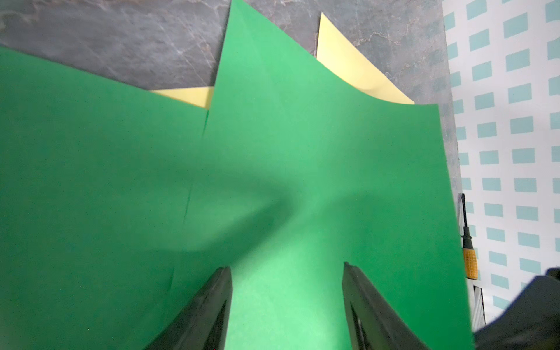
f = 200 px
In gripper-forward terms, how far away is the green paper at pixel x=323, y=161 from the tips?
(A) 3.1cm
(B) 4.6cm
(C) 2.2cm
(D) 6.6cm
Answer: (D) 6.6cm
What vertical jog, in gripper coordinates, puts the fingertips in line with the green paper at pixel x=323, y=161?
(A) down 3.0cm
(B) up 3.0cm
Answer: (B) up 3.0cm
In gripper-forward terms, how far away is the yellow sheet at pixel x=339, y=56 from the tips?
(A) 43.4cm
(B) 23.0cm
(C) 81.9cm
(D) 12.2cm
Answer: (D) 12.2cm
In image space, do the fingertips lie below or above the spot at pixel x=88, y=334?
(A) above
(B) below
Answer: (A) above
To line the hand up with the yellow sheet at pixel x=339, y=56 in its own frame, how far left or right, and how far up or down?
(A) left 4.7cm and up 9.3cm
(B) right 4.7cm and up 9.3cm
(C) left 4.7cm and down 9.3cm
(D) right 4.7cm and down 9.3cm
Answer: (B) right 4.7cm and up 9.3cm
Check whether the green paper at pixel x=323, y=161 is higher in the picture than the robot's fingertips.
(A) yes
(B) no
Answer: (A) yes
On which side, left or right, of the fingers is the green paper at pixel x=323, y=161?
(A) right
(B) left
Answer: (A) right
